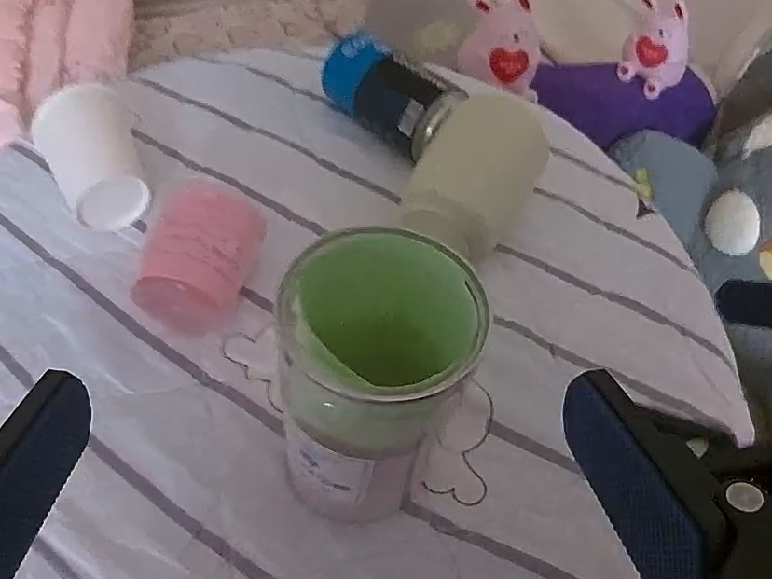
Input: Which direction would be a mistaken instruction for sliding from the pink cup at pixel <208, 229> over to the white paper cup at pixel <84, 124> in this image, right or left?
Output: right
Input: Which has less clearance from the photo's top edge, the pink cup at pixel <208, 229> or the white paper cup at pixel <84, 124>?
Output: the white paper cup
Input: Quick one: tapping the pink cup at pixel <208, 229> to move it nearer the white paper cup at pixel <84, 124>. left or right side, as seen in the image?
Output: right
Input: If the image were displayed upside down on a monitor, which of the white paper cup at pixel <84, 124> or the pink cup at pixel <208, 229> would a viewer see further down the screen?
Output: the white paper cup
